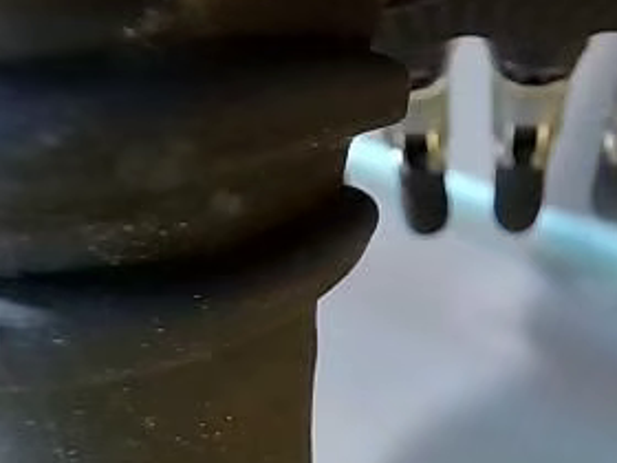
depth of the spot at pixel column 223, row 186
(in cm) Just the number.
5.4
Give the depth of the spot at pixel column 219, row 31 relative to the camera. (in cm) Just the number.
5.2
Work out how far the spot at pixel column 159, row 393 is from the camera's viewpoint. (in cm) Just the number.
5.9
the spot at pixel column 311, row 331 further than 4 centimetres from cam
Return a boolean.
True
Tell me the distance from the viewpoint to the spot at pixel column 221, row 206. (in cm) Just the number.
5.6
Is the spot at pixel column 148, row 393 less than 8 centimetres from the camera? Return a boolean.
True
